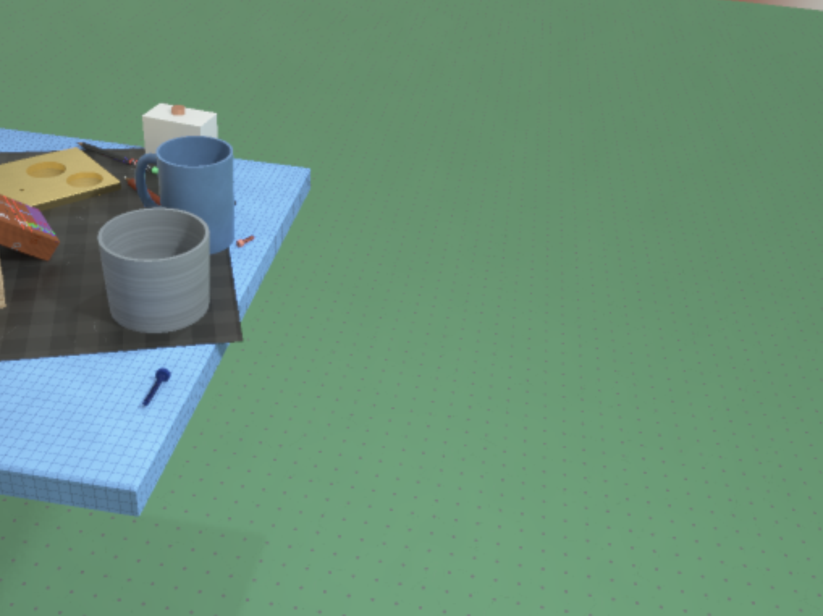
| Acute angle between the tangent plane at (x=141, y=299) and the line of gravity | 3 degrees |
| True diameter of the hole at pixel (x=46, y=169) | 0.042 metres |
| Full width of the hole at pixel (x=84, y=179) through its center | 0.039 metres |
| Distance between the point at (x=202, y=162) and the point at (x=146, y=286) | 0.203 metres |
